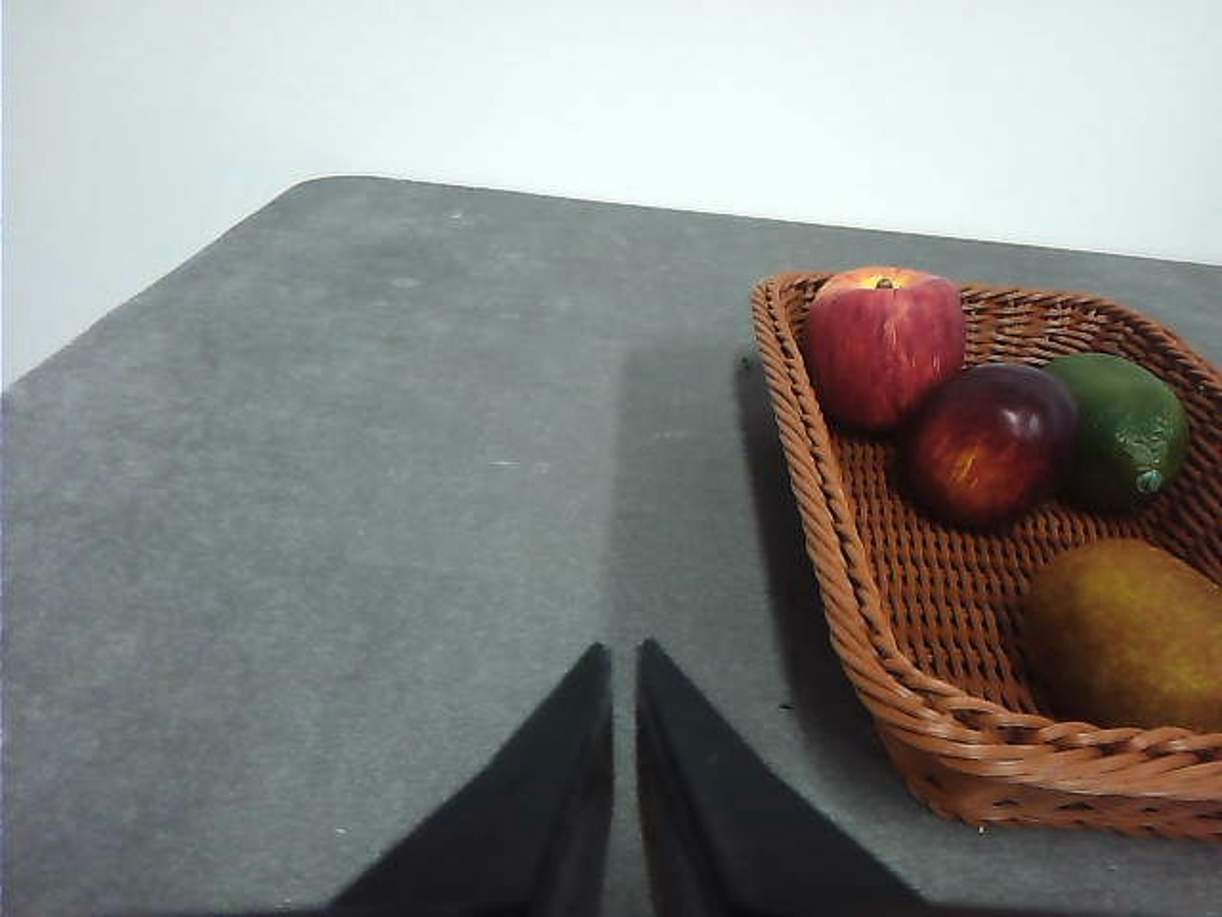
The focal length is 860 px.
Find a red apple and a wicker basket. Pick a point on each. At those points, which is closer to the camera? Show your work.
Red apple: pixel (884, 335), depth ≈ 36.2 cm
Wicker basket: pixel (923, 597), depth ≈ 31.1 cm
Compare the depths: 31.1 < 36.2
Answer: wicker basket
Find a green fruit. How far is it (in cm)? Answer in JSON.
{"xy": [1131, 447], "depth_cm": 33.4}
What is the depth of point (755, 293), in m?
0.412
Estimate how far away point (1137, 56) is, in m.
0.640
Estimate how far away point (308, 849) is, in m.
0.219
